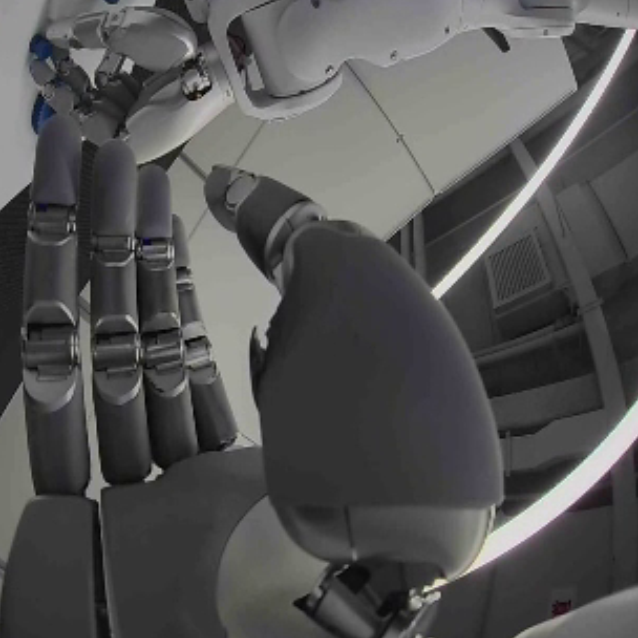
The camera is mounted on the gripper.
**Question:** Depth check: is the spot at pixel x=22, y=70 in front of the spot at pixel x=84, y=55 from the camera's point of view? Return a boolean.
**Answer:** True

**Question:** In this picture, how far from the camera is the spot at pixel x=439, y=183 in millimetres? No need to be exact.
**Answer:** 1243 millimetres

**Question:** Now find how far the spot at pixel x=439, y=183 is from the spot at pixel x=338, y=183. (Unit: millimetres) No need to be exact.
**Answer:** 482 millimetres

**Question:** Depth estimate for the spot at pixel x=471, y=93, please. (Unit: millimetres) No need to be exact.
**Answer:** 1064 millimetres

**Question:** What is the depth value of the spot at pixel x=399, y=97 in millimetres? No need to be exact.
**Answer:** 1080 millimetres

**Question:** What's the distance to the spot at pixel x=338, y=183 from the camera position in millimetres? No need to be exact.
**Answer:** 1236 millimetres

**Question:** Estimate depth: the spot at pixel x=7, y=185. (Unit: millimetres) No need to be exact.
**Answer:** 147 millimetres

